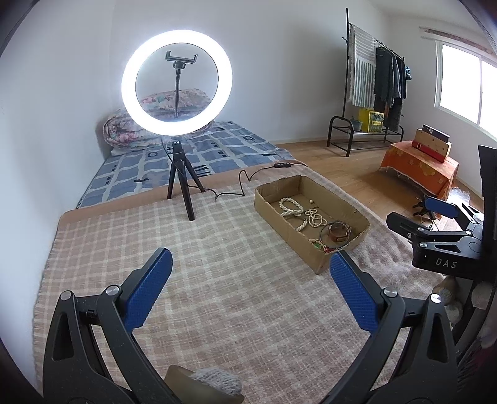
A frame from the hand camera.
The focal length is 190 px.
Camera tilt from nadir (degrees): 56°
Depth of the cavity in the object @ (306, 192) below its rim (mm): 58 millimetres
